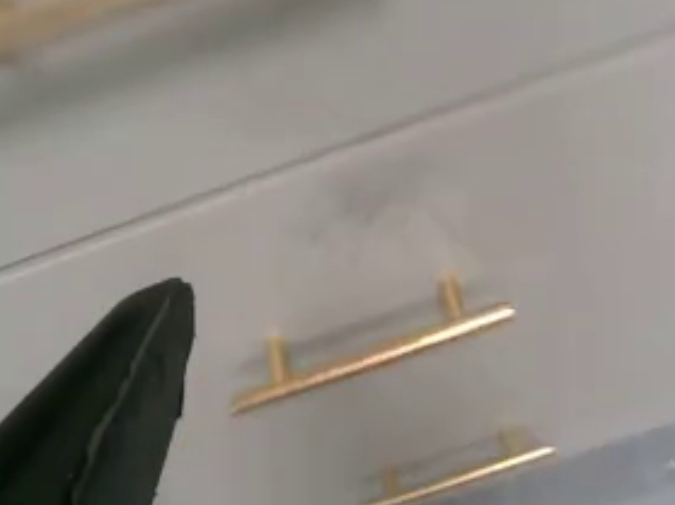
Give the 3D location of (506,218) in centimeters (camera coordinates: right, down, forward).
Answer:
(8.0, -1.6, 37.0)

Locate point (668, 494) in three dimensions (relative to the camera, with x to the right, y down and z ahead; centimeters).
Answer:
(32.0, 23.4, 71.6)

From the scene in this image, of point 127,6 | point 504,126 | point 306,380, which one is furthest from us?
point 306,380

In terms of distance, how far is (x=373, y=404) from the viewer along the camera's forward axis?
0.489 meters

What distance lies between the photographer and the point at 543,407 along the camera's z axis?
1.819 feet

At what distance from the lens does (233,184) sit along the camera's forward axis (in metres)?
0.318

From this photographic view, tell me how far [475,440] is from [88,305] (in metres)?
0.325

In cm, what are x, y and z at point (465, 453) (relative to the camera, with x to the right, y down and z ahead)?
(9.8, 15.5, 59.1)

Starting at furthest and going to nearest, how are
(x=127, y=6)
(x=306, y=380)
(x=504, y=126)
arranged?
(x=306, y=380) > (x=504, y=126) > (x=127, y=6)

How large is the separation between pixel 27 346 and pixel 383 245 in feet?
0.545

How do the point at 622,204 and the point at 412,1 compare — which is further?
the point at 622,204

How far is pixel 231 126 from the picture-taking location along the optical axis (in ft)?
0.964

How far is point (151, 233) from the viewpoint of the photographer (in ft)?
1.075

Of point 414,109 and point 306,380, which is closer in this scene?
point 414,109

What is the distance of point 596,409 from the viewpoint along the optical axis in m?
0.586

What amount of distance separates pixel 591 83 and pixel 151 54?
0.551 feet

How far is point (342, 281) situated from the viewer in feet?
1.250

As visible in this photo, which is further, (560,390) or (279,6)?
(560,390)

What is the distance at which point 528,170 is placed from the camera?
348 mm

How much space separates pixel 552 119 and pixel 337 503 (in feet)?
1.292

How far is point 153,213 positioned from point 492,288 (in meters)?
0.182

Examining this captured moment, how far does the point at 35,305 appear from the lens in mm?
349

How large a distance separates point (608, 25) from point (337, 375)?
0.725ft
